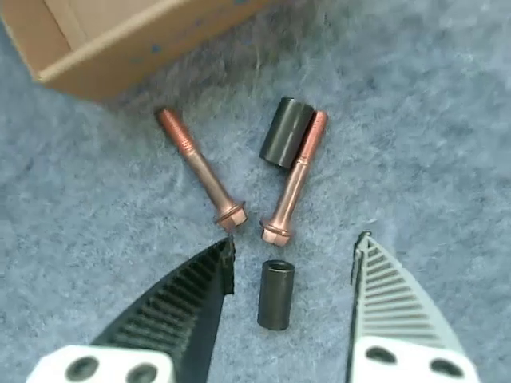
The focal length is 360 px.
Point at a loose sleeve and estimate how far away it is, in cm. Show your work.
Position in the image: (277, 294)
Endpoints: (272, 330), (279, 260)
Span in pixels = √((279 - 272)² + (330 - 260)²) = 70 px
True span ≈ 3.7 cm
Distance from the camera = focal length × true span / span in pixels = 360 × 3.7 / 70 = 19.0 cm
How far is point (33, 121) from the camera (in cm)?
20.3
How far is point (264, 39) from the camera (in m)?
0.19
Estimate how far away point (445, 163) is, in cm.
18.8
